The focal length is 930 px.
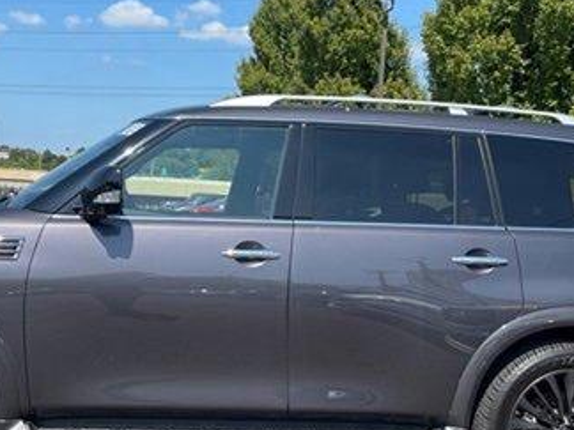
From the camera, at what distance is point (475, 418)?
445cm

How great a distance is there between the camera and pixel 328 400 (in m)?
4.28

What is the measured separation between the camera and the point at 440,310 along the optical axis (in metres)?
4.34

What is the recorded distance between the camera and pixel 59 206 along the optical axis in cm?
423

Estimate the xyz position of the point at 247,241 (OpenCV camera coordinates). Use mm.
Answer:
(-184, 122, 4255)

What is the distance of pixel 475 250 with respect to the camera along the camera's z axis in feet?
14.6

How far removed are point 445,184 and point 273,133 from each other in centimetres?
88

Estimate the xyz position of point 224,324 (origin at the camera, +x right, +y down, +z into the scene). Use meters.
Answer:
(-0.28, 0.49, 4.17)

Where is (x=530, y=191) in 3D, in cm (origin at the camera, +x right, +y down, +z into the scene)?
(119, -12, 465)

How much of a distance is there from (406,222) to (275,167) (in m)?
0.68

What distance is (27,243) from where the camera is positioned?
4122 millimetres

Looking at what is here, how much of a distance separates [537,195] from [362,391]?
1.32 metres

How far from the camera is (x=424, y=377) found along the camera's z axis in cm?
434

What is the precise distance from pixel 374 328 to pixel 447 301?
1.20ft

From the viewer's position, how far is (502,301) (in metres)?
4.40

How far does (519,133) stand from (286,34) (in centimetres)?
2944

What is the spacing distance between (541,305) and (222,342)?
1504 mm

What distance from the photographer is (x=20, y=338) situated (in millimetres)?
4061
